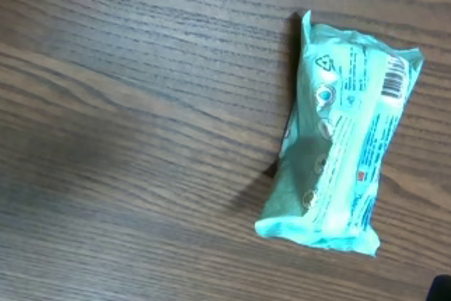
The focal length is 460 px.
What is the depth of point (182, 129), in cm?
25.5
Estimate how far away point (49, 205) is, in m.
0.247
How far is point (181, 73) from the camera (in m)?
0.248
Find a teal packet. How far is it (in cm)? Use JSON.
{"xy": [359, 74], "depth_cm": 24.0}
